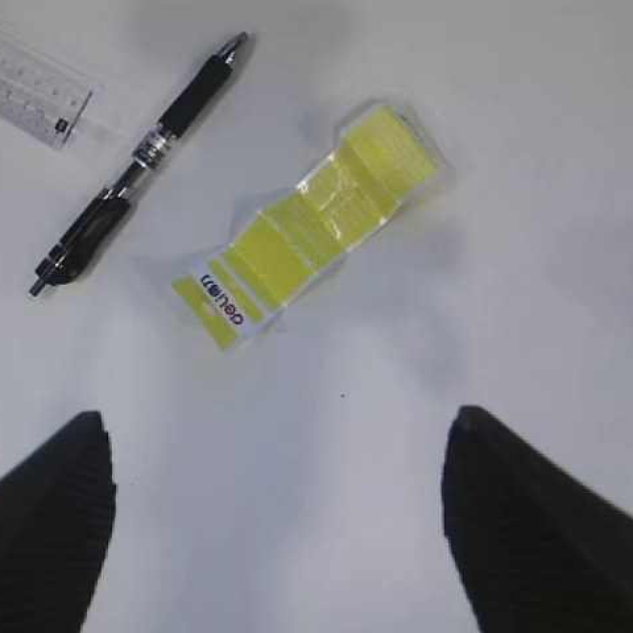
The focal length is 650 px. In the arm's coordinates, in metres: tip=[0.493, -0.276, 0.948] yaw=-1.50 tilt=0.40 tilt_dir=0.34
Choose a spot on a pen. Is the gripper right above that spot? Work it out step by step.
Pen: pixel (75, 249)
Spot straight below the gripper: (307, 334)
Offset right in the picture ≈ -0.101 m
Offset up in the picture ≈ 0.037 m
Picture right, in the arm's axes = (cos(yaw), sin(yaw)) = (cos(-1.50), sin(-1.50)) = (0.071, -0.997)
Picture up, in the arm's axes = (-sin(yaw), cos(yaw)) = (0.997, 0.071)
Move = offset right * picture right + offset up * picture up = -0.101 * (0.071, -0.997) + 0.037 * (0.997, 0.071) = (0.030, 0.103) m
New position = tip + move = (0.493, -0.276) + (0.030, 0.103) = (0.523, -0.173) m
Length of the move = sqrt(0.030^2 + 0.103^2) = 0.107 m
Lined up (within 0.02 m)? 0.107 >= 0.02, so no
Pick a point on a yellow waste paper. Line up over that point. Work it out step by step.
Yellow waste paper: pixel (384, 161)
Spot straight below the gripper: (307, 334)
Offset right in the picture ≈ 0.031 m
Offset up in the picture ≈ 0.072 m
Picture right, in the arm's axes = (cos(yaw), sin(yaw)) = (cos(-1.50), sin(-1.50)) = (0.071, -0.997)
Picture up, in the arm's axes = (-sin(yaw), cos(yaw)) = (0.997, 0.071)
Move = offset right * picture right + offset up * picture up = 0.031 * (0.071, -0.997) + 0.072 * (0.997, 0.071) = (0.074, -0.026) m
New position = tip + move = (0.493, -0.276) + (0.074, -0.026) = (0.567, -0.302) m
Length of the move = sqrt(0.074^2 + (-0.026)^2) = 0.078 m
Lined up already (within 0.02 m)? 0.078 >= 0.02, so no
